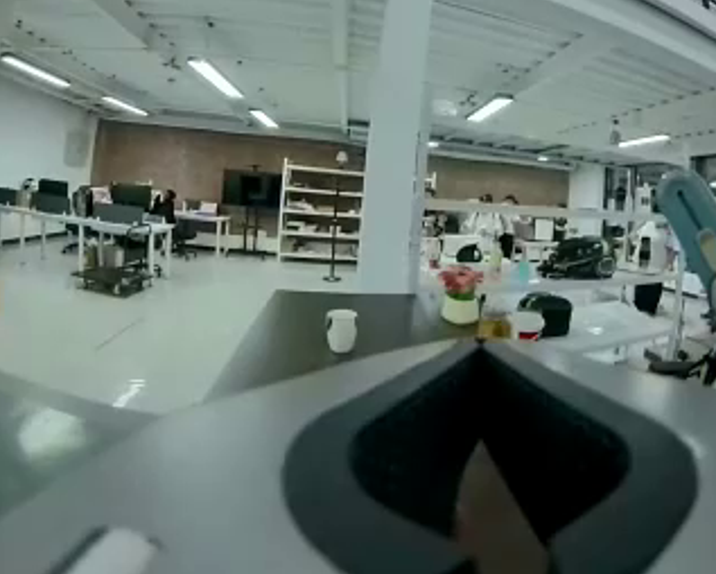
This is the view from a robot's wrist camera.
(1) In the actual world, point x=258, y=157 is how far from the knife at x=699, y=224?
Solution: ~648.8 centimeters
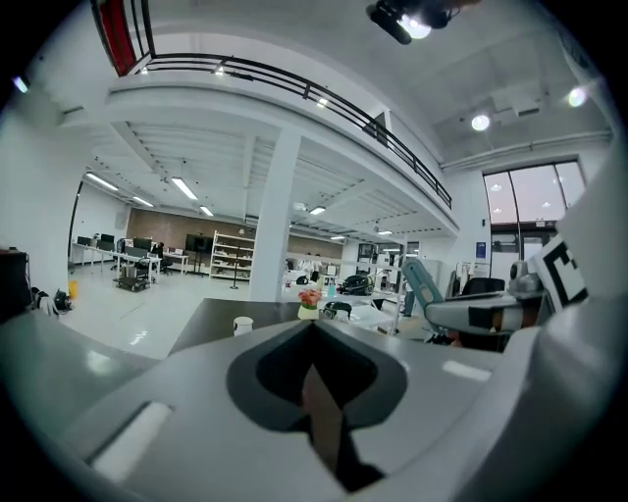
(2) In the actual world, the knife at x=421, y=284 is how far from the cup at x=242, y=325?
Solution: ~55.3 centimeters
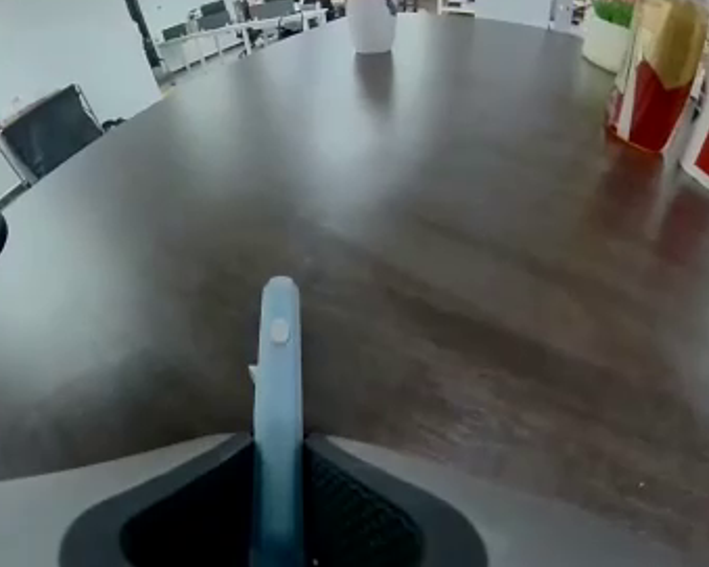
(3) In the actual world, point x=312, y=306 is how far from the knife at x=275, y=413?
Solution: ~5.7 centimeters
